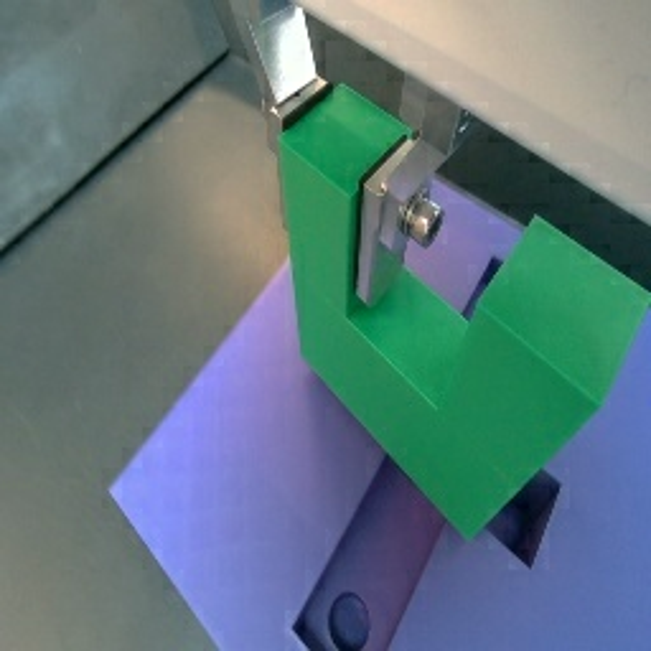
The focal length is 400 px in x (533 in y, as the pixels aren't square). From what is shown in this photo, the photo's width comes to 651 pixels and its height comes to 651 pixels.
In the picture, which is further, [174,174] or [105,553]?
[174,174]

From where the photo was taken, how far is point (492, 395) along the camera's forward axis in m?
0.109

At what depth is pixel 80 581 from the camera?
0.735 feet

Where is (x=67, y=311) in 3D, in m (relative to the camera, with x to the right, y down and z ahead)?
(-0.193, -0.008, 0.302)

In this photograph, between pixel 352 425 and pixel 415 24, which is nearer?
pixel 415 24

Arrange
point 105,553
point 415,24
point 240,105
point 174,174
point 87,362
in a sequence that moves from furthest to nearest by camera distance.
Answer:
1. point 240,105
2. point 174,174
3. point 87,362
4. point 105,553
5. point 415,24

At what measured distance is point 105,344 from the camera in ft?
0.945

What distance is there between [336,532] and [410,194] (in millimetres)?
119

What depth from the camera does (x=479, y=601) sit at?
0.161 m

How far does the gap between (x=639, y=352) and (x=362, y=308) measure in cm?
15.8

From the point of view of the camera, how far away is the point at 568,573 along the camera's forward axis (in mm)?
163

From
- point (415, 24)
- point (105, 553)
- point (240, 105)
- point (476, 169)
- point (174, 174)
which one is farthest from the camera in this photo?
point (240, 105)

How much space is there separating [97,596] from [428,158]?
241 mm

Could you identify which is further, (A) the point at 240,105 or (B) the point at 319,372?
(A) the point at 240,105

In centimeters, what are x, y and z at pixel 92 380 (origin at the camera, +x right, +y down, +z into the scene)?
(-15.8, 2.9, 27.7)

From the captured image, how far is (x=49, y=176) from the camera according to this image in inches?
13.63

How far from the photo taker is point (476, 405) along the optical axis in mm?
116

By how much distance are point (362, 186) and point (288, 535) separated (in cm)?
12.0

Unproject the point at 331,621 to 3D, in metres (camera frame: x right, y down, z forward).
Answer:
(0.006, 0.104, 0.184)

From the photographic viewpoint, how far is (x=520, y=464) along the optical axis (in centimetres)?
11.2

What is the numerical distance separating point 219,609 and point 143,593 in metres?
0.080

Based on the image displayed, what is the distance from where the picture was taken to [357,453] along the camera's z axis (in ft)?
0.623

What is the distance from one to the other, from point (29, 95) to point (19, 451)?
233mm
